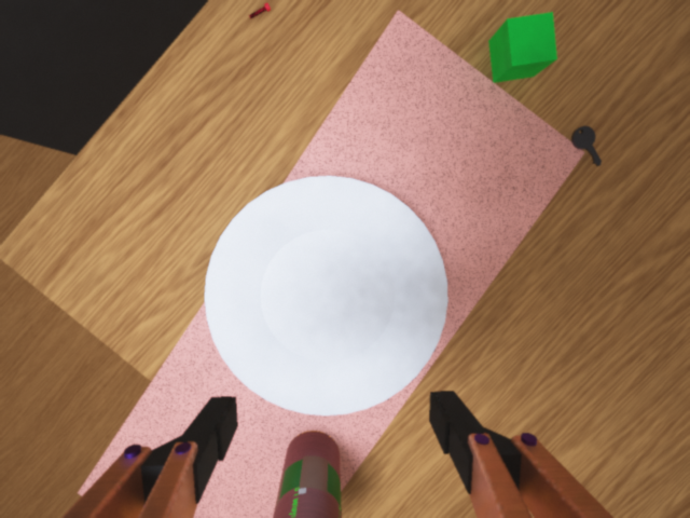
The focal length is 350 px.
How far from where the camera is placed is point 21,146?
3.738ft

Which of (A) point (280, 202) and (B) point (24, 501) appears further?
(B) point (24, 501)

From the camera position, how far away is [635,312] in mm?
345

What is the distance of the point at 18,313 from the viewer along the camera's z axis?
1190 millimetres

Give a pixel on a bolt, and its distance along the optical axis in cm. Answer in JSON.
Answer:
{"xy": [260, 11], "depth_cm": 30.3}

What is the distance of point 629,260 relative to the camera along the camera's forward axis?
1.116 ft

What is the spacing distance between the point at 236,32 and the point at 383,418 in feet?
1.26

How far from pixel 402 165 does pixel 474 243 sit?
101 mm

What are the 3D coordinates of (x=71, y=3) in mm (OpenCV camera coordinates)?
(-375, -350, 476)

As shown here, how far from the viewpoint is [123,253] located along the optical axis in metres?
0.32

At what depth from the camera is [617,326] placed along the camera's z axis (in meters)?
0.35

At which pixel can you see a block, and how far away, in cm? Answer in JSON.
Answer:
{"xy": [523, 46], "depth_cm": 28.4}

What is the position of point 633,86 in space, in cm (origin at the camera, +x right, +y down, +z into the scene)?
(27.0, -16.1, 32.5)

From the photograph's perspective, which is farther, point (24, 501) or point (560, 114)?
point (24, 501)

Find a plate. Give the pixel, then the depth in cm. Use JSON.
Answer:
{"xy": [326, 296], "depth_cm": 32.8}

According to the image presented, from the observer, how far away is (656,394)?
0.35m

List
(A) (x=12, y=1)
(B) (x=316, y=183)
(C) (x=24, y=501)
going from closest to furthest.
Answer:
(B) (x=316, y=183)
(A) (x=12, y=1)
(C) (x=24, y=501)

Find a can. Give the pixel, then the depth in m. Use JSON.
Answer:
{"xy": [311, 478], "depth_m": 0.276}

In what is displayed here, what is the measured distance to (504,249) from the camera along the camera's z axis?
0.33m

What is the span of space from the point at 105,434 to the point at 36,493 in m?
0.34

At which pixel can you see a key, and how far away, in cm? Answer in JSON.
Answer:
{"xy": [585, 142], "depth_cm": 32.4}

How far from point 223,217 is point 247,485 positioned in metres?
0.27
